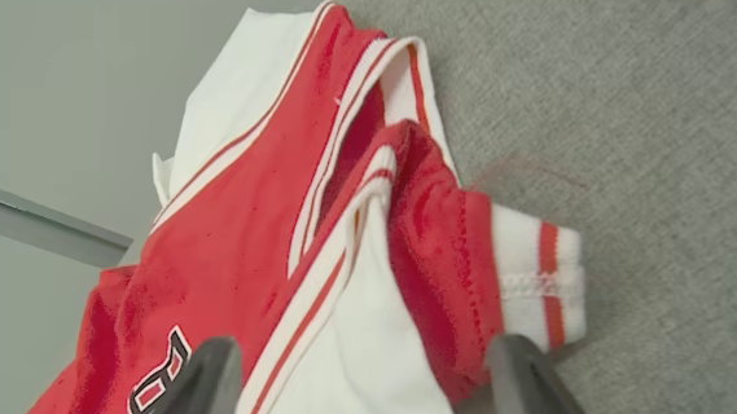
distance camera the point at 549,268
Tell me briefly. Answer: The point at 549,268 is at a depth of 12.7 centimeters.
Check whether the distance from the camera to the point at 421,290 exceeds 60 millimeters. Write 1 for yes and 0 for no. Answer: 1
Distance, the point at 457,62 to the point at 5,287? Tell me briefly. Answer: Between the point at 457,62 and the point at 5,287, the distance is 81.2 centimeters.
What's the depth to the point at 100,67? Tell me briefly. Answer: From the lens, the point at 100,67 is about 66.7 centimeters away.
